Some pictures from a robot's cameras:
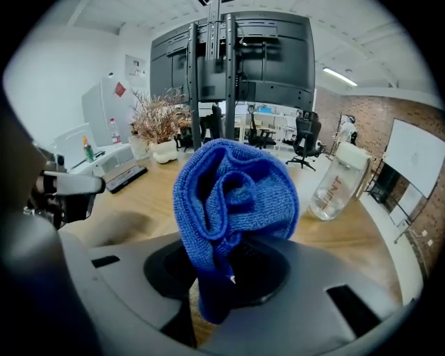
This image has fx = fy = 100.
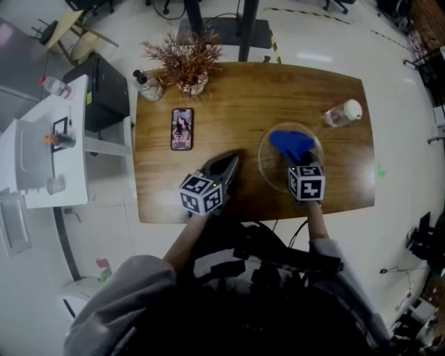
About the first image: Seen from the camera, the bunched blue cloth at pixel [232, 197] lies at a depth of 7.2 cm.
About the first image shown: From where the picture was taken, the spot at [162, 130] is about 31.6 cm away.
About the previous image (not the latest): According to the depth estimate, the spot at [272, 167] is 7.1 cm from the camera.
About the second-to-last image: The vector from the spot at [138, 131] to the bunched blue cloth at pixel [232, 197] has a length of 41.9 cm.
